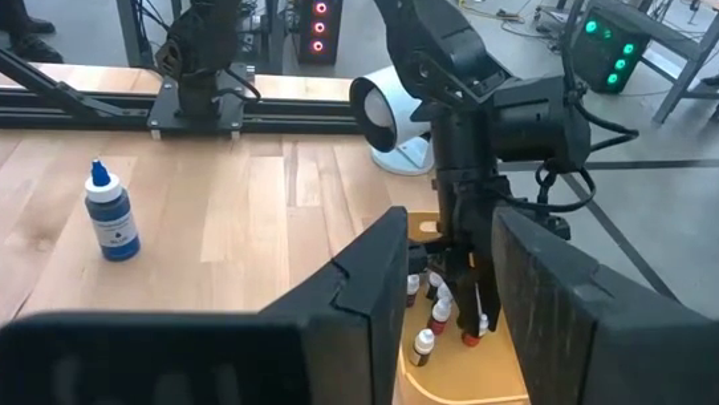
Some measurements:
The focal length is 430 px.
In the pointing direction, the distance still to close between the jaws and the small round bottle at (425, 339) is 21.6 cm.
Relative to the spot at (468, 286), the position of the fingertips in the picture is higher.
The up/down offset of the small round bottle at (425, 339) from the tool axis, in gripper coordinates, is 23.6 cm down.
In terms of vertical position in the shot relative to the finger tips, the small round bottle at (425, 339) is further down.
